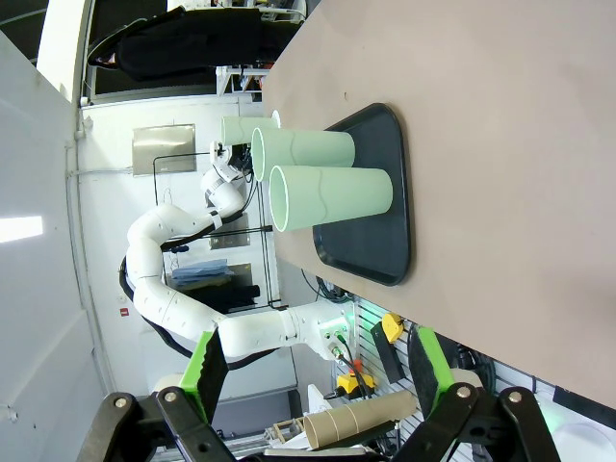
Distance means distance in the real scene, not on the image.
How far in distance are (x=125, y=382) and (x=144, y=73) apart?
3594 mm

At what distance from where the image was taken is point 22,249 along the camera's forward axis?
214.5 cm

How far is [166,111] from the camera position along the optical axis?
3828 millimetres

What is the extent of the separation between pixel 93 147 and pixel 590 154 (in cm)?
444.3

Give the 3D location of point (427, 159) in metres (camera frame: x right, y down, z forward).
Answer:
(0.143, -0.098, 0.401)

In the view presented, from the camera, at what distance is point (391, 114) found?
43.8 centimetres

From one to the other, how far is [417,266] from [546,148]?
0.787ft

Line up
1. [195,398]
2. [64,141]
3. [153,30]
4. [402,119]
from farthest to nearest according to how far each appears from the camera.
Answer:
[64,141] → [153,30] → [402,119] → [195,398]

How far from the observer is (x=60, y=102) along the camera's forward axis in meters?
2.813

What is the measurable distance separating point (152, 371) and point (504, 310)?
4.447 m

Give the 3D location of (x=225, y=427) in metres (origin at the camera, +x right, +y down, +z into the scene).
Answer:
(-1.281, 2.851, 4.708)

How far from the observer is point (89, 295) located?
350.2cm

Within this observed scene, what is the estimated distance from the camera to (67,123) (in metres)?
3.112

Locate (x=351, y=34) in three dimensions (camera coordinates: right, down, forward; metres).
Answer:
(0.070, -0.345, 0.514)

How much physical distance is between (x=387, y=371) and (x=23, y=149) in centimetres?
309.0

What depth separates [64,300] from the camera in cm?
290.0

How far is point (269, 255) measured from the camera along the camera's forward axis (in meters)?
4.342

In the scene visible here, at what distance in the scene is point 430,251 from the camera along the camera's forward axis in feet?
1.371

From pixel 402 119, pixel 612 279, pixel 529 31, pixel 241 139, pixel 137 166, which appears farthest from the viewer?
pixel 137 166

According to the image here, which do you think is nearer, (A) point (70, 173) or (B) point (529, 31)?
(B) point (529, 31)

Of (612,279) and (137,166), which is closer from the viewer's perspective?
(612,279)

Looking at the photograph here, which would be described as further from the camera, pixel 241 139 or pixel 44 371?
pixel 44 371

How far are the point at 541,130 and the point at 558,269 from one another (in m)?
0.120
